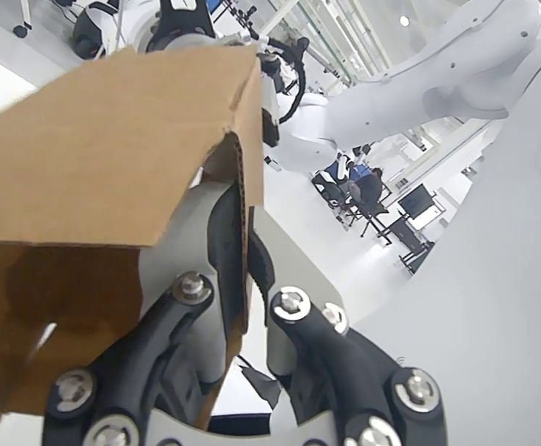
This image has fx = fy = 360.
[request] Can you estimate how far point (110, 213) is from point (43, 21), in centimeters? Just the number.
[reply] 276
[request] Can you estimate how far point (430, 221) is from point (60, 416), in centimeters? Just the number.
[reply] 572
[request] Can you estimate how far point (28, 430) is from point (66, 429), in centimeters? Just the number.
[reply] 24
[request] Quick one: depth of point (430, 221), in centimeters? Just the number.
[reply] 528
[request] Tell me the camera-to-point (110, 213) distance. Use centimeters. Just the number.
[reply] 7
